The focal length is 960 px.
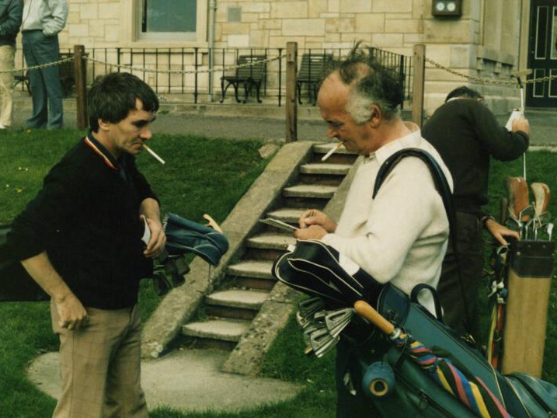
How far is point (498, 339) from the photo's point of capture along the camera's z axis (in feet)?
18.6

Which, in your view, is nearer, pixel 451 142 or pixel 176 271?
pixel 176 271

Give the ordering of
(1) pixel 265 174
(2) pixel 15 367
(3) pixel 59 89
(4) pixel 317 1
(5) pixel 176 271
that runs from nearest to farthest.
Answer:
(5) pixel 176 271 < (2) pixel 15 367 < (1) pixel 265 174 < (3) pixel 59 89 < (4) pixel 317 1

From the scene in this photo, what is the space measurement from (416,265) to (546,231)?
2.56m

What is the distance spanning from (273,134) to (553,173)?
13.9 ft

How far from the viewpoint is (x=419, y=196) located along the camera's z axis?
10.1 ft

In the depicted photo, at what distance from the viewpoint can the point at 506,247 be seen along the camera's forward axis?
555 centimetres

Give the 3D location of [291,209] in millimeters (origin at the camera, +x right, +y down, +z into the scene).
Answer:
(121, 4, 8821)

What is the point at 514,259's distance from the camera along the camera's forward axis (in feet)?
18.1

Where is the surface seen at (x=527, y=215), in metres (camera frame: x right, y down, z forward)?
(1.46, 0.04, 5.62)

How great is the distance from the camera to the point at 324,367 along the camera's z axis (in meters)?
6.31

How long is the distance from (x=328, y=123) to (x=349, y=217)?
0.33 metres

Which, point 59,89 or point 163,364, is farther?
point 59,89

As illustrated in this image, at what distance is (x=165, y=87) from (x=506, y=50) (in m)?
7.02

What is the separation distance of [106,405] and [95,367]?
305 mm

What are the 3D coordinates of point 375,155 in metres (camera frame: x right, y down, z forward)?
(0.33, -0.18, 3.28)

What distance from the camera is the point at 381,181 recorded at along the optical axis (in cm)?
315

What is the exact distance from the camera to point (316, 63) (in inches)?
684

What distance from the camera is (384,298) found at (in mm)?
3046

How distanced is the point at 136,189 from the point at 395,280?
4.72ft

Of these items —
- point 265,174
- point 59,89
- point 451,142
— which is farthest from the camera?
point 59,89

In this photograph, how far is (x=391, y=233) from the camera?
300 centimetres

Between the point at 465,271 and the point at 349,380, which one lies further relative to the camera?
the point at 465,271
